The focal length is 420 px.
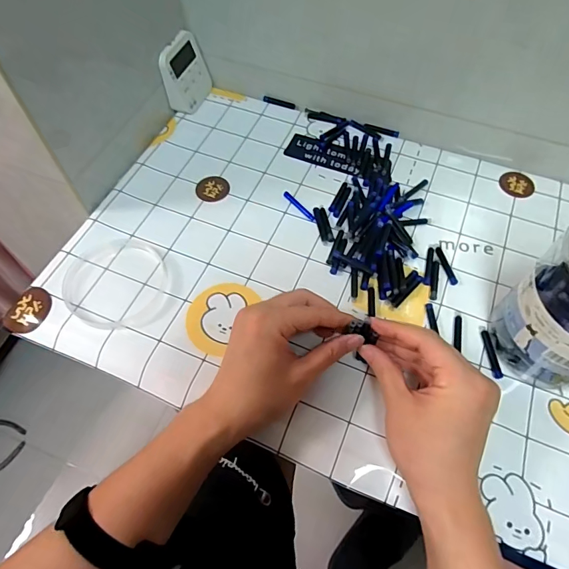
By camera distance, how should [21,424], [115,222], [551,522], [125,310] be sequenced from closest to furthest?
[551,522], [125,310], [115,222], [21,424]

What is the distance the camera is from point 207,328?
0.413 m

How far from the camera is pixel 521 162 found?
52.0 centimetres

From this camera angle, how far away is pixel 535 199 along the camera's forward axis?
0.505 metres

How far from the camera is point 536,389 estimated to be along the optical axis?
1.271 feet

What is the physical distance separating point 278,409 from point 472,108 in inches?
16.56

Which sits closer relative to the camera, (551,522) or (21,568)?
(21,568)

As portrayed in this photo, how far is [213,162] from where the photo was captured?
53.6cm

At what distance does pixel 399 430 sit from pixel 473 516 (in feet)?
0.234

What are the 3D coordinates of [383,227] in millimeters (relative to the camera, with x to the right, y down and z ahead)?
(106, -62, 455)

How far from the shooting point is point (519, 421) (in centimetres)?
37.7

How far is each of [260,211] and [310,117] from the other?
0.579 ft

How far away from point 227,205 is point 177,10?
0.259m

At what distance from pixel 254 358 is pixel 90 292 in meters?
0.215

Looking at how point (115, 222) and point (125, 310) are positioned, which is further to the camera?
point (115, 222)

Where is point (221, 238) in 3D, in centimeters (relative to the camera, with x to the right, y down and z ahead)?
(-7.1, -5.1, 47.4)

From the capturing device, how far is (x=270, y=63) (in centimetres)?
56.9

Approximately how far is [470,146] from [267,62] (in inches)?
11.35

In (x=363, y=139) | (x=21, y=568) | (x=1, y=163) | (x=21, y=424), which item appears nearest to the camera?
(x=21, y=568)

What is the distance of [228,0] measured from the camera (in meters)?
0.535

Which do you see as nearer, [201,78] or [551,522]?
[551,522]

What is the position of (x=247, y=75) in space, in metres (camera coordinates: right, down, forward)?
(-0.052, -0.292, 0.592)

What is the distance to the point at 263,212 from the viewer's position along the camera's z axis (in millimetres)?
492
